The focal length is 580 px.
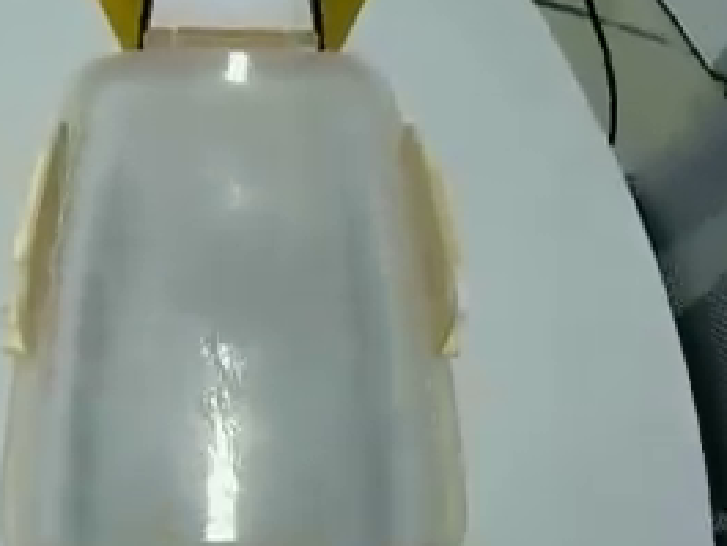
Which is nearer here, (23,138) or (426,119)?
(23,138)

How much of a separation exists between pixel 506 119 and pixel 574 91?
7.2cm

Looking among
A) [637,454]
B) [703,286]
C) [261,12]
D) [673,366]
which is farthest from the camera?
[261,12]

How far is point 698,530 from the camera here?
21.0cm

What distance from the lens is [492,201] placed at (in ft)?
0.890

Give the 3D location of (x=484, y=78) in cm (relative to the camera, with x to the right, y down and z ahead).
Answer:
(7.4, -11.3, 32.2)

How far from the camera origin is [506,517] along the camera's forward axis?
7.73 inches

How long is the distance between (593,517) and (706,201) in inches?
7.12

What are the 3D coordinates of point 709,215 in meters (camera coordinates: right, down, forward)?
(0.193, -0.036, 0.278)

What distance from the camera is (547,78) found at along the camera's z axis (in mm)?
339

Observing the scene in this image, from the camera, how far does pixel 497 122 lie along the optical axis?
0.303 meters

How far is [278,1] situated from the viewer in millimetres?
325

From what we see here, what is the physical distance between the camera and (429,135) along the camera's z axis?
28.5cm

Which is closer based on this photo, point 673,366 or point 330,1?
point 330,1

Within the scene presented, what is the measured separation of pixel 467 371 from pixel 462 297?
0.034 meters

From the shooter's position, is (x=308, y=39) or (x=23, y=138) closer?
(x=308, y=39)

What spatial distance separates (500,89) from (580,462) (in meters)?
0.207

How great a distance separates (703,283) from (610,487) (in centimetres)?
14.1

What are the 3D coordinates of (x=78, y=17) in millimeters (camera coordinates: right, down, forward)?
(-158, -157, 290)

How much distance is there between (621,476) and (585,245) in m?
0.110

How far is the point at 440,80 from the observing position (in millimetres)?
311

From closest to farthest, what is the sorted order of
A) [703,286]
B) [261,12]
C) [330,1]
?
[330,1], [703,286], [261,12]

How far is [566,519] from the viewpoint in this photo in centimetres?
20.0
